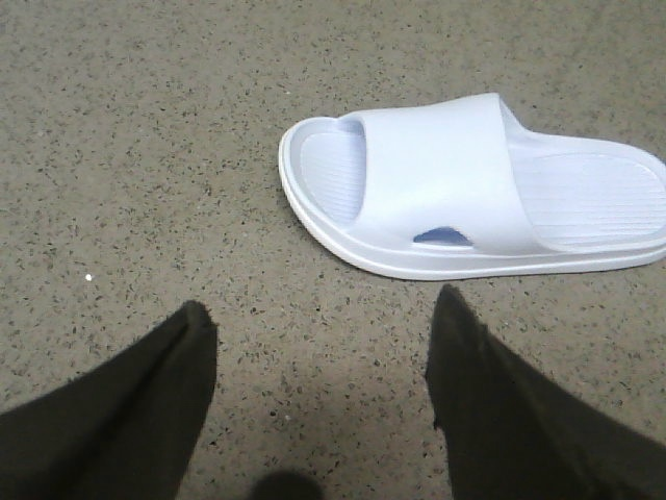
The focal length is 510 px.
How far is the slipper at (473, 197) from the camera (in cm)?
28.2
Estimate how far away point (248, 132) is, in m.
0.329
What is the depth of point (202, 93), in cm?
34.3
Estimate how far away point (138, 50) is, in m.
0.360
